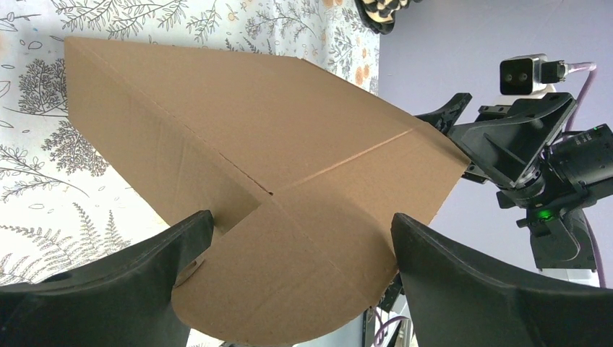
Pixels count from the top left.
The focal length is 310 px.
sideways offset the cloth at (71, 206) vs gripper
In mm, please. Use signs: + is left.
+183
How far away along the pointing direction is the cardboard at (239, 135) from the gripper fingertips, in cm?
3.9
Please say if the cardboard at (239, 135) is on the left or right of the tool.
left
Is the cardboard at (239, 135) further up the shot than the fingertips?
yes
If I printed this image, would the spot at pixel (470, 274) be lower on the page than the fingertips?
yes
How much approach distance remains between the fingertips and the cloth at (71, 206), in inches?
2.2
